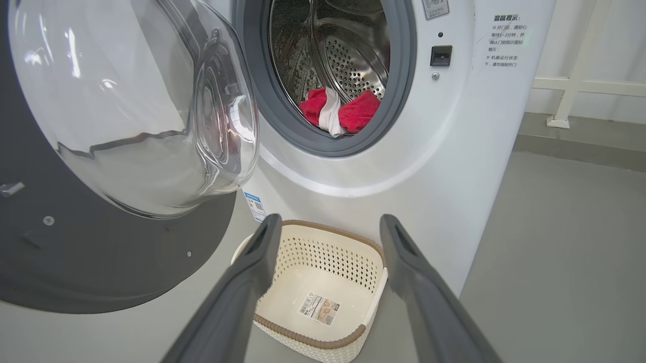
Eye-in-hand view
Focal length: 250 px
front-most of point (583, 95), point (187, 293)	point (187, 293)
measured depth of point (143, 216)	25.0 centimeters
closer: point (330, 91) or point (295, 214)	point (330, 91)
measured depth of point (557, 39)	76.7 centimeters
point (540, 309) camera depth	45.6 centimeters
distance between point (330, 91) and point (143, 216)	38.9 centimeters
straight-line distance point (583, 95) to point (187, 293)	144.4 centimeters
